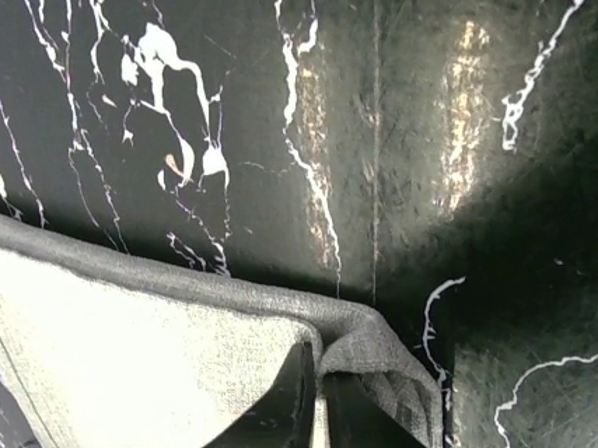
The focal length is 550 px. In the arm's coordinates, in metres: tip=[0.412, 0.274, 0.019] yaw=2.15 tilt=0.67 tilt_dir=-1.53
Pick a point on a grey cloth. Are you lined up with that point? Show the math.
Grey cloth: pixel (195, 346)
Where the gripper would land, going straight down: (335, 346)
Offset right in the image ≈ -0.050 m
Offset up in the image ≈ -0.016 m
Image right, in the arm's axes = (cos(yaw), sin(yaw)) = (cos(2.15), sin(2.15)) = (-0.547, 0.837)
Image up, in the arm's axes = (-sin(yaw), cos(yaw)) = (-0.837, -0.547)
Move = offset right × image right + offset up × image up = -0.050 × (-0.547, 0.837) + (-0.016) × (-0.837, -0.547) = (0.041, -0.033) m
Target = tip + move = (0.412, 0.274) + (0.041, -0.033) = (0.453, 0.241) m
Distance to move = √(0.041² + (-0.033)²) = 0.053 m
Lined up (within 0.02 m)? 0.053 ≥ 0.02, so no
